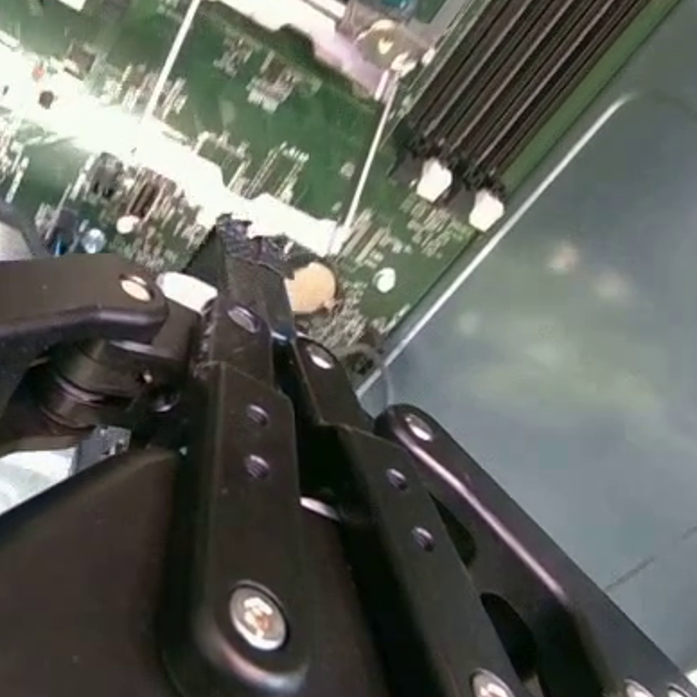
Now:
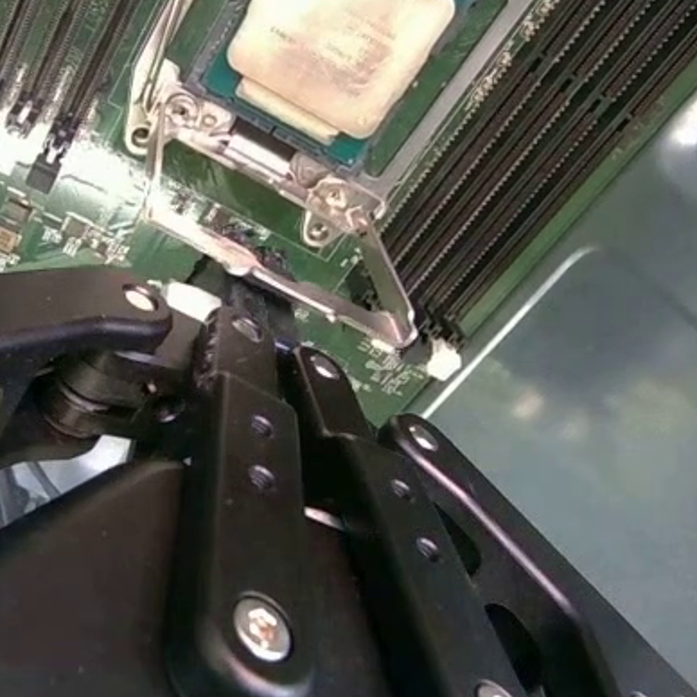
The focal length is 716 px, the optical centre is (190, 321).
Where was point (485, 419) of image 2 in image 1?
[525, 266]
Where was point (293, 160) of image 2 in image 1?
[348, 4]
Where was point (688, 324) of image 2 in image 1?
out of view
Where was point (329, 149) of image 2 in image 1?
out of view
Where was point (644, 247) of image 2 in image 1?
[685, 83]
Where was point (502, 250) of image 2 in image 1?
[543, 102]
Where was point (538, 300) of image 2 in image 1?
[577, 153]
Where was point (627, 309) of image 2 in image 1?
[668, 141]
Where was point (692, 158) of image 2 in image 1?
out of view
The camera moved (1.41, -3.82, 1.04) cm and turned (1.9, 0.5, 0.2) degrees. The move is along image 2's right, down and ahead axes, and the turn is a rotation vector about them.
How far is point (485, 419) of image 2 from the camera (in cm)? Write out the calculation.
Match in image 1: (525, 266)
Lens distortion: small
Without the rotation = (525, 266) rotated by (-1.9, -0.5, -0.2) degrees = (517, 289)
Disparity in y = 289 - 419 = -130 px
Pixels from centre = 289 - 321 = -32 px
Depth = (focal length × move down - pixels from centre × move ahead) / disparity = (716 × (-3.82) - (-32) × 1.04) / (-130) = (-2735.12 - (-33.28)) / (-130) = -2701.84 / (-130) = 20.8 cm
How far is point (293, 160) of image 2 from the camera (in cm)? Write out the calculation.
Match in image 1: (348, 4)
Lens distortion: small
Without the rotation = (348, 4) rotated by (-1.9, -0.5, -0.2) degrees = (338, 32)
Disparity in y = 32 - 160 = -128 px
Pixels from centre = 32 - 321 = -289 px
Depth = (focal length × move down - pixels from centre × move ahead) / disparity = (716 × (-3.82) - (-289) × 1.04) / (-128) = (-2735.12 - (-300.56)) / (-128) = -2434.56 / (-128) = 19.0 cm
